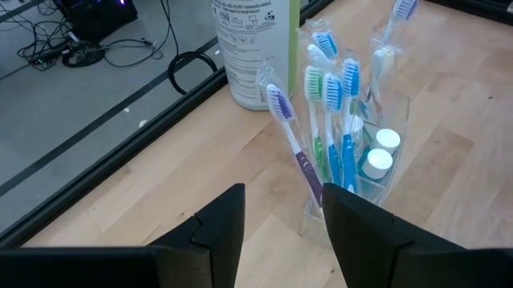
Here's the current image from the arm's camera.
How far would my fingertips travel in a straight line to get to the handle seen at (305, 165) (centimetres)?
12.6
pointing line of jaws within 3 centimetres of the toothbrush seen at (282, 109)
Yes or no?
Yes
from the fingertips, is the white cap seen at (378, 163) under 33 centimetres away
Yes or no?
Yes
Need depth of the toothbrush seen at (282, 109) from the camera. (in centimetres)
20.2
